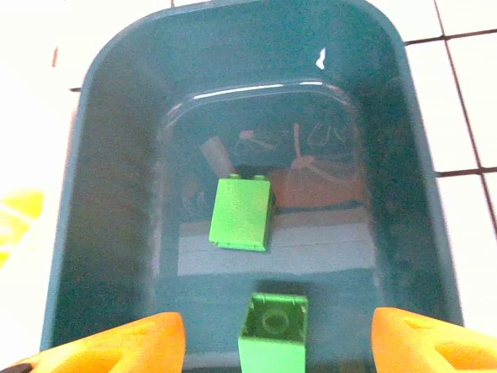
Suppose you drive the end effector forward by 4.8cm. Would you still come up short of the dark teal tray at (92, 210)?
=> yes
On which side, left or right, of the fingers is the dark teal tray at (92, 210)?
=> left
